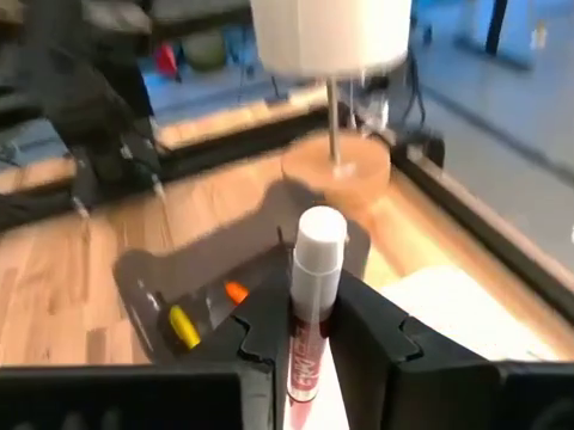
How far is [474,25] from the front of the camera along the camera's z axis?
3.31 m

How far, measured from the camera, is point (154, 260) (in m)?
0.36

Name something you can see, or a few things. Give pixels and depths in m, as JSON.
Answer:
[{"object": "red barrel", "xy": [303, 348], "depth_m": 0.099}]

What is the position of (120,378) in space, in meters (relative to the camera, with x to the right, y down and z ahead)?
(-0.015, 0.015, 0.035)

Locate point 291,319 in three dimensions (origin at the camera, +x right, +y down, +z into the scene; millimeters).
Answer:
(1, 25, 94)

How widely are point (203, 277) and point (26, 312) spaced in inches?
7.71

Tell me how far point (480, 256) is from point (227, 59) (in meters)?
3.24

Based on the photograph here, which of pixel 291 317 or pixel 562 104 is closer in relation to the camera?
pixel 291 317

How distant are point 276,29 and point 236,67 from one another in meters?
3.11

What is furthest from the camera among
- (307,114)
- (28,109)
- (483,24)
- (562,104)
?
(483,24)

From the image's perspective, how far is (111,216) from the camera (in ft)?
1.69

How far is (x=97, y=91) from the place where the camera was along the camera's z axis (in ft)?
1.50

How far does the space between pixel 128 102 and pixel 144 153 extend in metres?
0.38

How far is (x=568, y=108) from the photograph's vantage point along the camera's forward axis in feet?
7.28

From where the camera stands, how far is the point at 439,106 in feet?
7.97

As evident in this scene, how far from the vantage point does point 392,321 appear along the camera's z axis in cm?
7.2

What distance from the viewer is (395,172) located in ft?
1.70

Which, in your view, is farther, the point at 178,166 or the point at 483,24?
the point at 483,24
